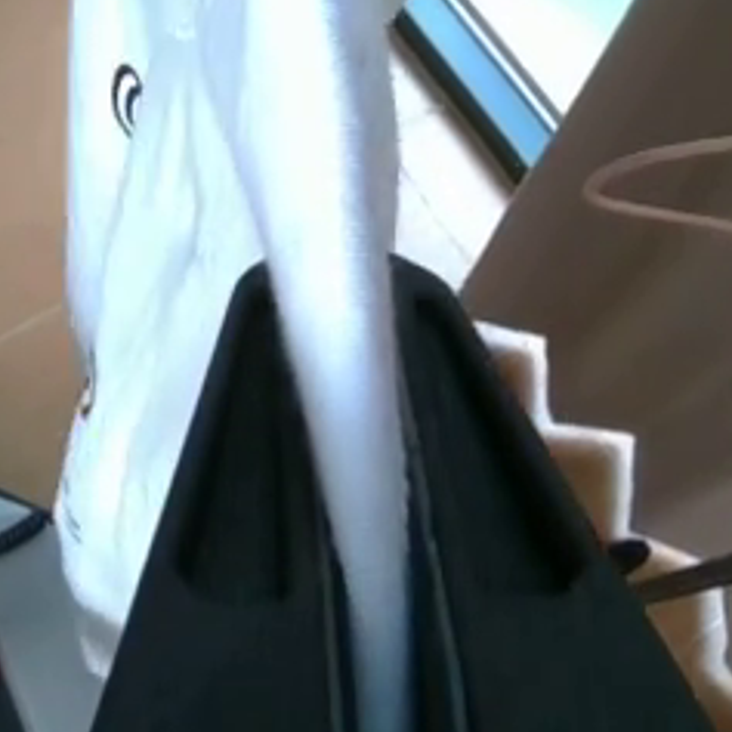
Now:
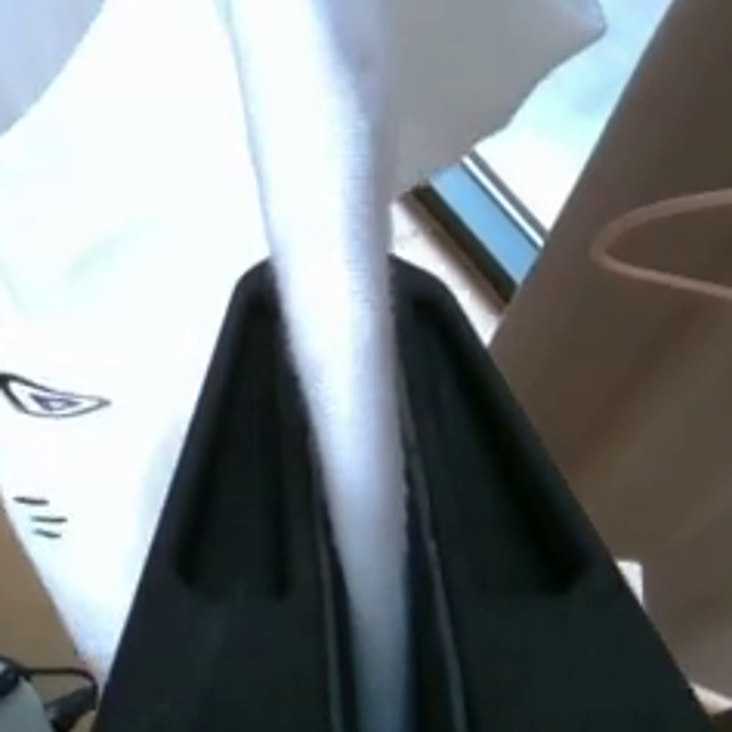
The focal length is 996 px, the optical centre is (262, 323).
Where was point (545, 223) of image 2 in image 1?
[557, 105]
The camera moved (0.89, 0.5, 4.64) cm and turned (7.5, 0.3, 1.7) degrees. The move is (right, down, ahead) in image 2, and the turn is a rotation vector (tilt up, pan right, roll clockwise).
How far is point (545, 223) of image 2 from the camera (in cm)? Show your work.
In image 1: (557, 105)
Lens distortion: small
Without the rotation = (557, 105) rotated by (-7.5, -0.3, -1.7) degrees = (541, 230)
Disparity in y = 230 - 223 = 7 px, too small to triangulate
Depth ~ 145.5 cm
